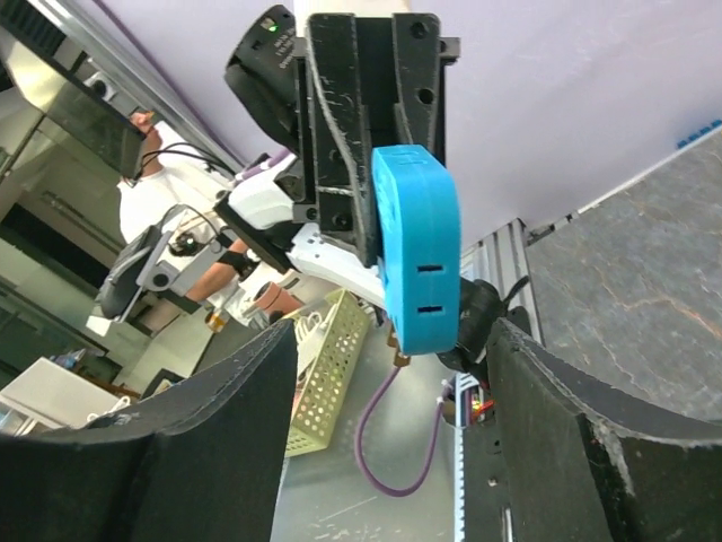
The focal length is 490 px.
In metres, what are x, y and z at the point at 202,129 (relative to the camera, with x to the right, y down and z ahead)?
(-0.247, -0.222, 0.786)

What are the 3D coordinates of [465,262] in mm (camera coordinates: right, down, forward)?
(179, -14, 820)

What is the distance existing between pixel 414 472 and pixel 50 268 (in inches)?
222.06

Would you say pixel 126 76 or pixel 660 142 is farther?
pixel 126 76

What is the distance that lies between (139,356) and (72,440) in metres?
6.314

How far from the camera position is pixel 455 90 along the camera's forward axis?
2.250ft

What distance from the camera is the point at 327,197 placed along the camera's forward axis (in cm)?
23.1

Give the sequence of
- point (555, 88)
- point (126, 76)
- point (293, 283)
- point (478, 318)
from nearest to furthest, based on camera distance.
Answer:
point (478, 318) → point (555, 88) → point (126, 76) → point (293, 283)

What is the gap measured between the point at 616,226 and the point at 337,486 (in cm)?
51.0

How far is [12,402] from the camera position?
274.3 centimetres

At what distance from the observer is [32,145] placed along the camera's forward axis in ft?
16.618

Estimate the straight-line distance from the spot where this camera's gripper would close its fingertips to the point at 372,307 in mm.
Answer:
768

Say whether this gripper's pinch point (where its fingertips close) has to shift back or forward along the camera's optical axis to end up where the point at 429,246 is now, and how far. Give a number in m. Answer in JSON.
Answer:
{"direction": "back", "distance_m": 0.023}

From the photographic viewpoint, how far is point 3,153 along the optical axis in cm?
505.0

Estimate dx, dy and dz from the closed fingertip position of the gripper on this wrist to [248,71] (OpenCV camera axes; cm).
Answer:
(-7.7, -13.6, 14.8)

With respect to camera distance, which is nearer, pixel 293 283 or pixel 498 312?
pixel 498 312

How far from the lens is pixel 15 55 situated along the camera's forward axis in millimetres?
643

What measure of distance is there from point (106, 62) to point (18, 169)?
5297mm

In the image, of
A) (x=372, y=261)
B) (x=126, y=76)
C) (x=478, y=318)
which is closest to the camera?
(x=372, y=261)

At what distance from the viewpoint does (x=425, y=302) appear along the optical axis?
5.24 inches

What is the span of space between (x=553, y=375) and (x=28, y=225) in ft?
19.888

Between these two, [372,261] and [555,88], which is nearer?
[372,261]

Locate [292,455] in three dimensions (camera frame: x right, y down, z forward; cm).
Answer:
(-11.0, 30.2, 80.5)

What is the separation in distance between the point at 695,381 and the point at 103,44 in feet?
2.720

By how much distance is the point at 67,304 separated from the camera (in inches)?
210.06

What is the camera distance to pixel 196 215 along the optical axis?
0.740 meters

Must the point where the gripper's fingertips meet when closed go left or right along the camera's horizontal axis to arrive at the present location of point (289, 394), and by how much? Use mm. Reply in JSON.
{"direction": "left", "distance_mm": 28}
